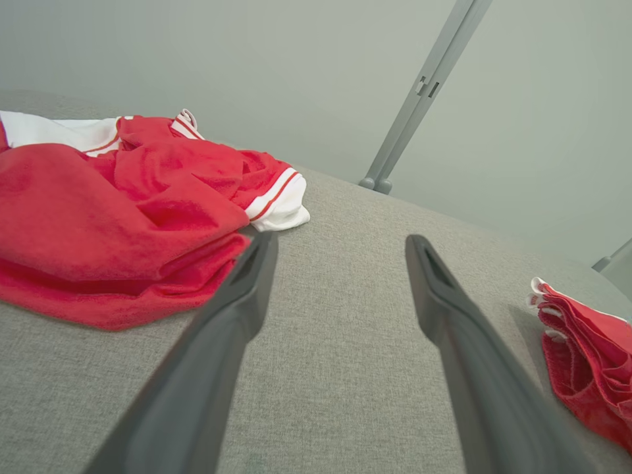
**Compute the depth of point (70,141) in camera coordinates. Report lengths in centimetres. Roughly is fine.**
26 cm.

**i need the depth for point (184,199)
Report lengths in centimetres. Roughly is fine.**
21 cm.

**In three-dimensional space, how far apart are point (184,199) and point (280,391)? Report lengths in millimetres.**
138 mm.

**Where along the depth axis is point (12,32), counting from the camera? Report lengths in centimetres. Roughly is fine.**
55 cm.

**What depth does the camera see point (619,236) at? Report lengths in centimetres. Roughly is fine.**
98 cm.

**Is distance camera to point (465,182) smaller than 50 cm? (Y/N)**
N.

